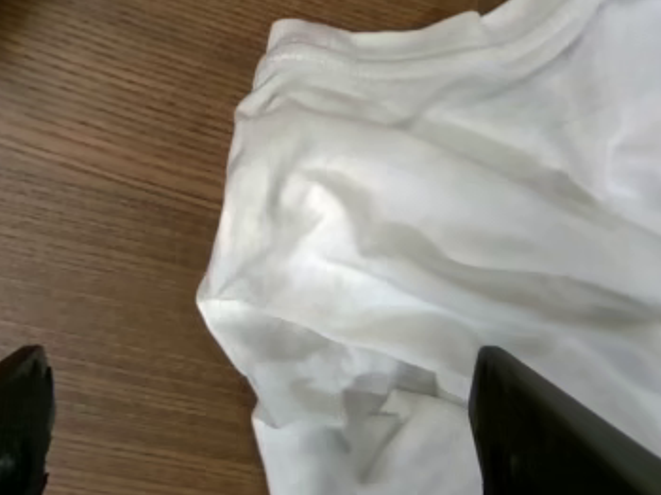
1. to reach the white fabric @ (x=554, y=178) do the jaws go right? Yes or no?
yes
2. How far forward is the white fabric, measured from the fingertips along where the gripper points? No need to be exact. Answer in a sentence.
The remaining forward travel before the fingers are even with the white fabric is 0.12 m.
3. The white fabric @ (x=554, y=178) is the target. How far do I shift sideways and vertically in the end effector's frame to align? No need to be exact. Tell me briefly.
Shift 0.10 m right and 0.03 m down.
